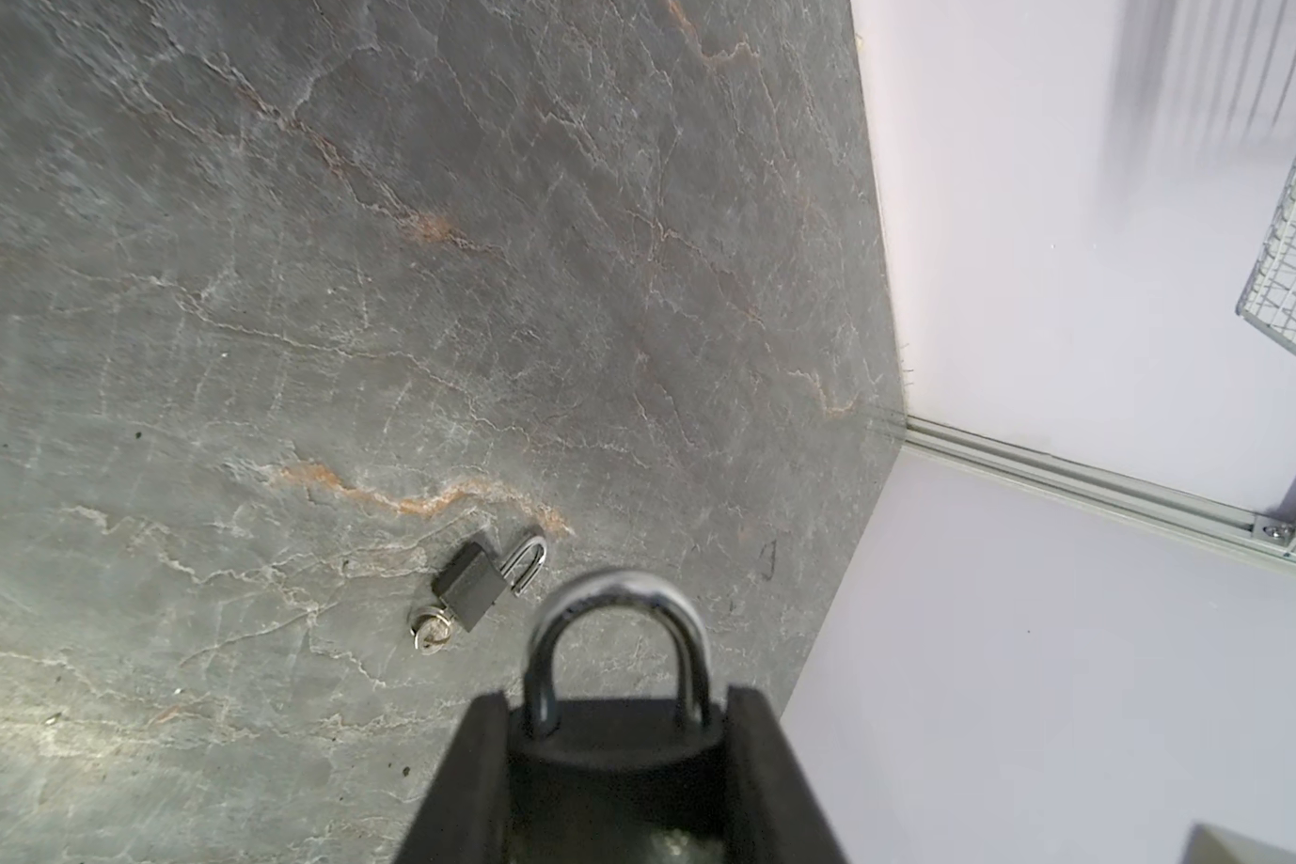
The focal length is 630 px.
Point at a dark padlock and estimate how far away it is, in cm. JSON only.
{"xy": [614, 762], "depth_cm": 7.9}
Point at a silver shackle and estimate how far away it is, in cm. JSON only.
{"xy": [639, 589], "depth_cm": 8.6}
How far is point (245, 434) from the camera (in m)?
0.22
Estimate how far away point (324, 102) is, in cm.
21.4
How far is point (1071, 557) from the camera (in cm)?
74.2
